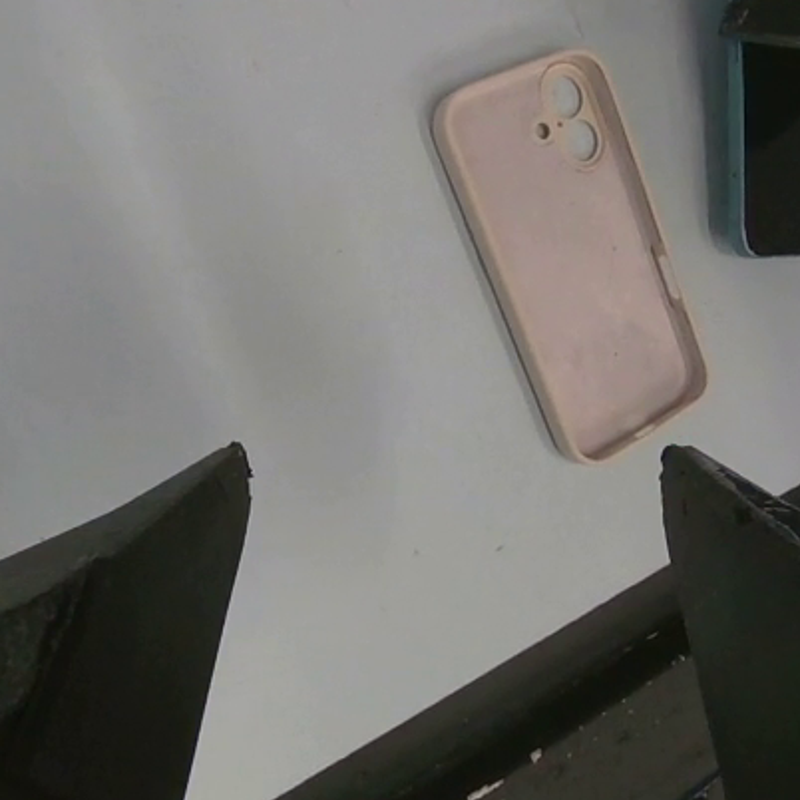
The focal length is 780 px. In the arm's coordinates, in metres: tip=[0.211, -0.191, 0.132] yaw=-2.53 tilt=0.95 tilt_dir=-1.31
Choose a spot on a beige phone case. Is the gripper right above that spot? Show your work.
Beige phone case: at (562, 219)
Where the gripper would land: (294, 423)
Offset right in the image ≈ 0.105 m
Offset up in the image ≈ 0.075 m
Image right, in the arm's axes = (cos(yaw), sin(yaw)) = (cos(-2.53), sin(-2.53)) = (-0.819, -0.574)
Image up, in the arm's axes = (-sin(yaw), cos(yaw)) = (0.574, -0.819)
Move = offset right × image right + offset up × image up = 0.105 × (-0.819, -0.574) + 0.075 × (0.574, -0.819) = (-0.043, -0.122) m
Target = tip + move = (0.211, -0.191) + (-0.043, -0.122) = (0.168, -0.313) m
Length of the move = √((-0.043)² + (-0.122)²) = 0.129 m
Lined up (within 0.02 m)? 0.129 ≥ 0.02, so no
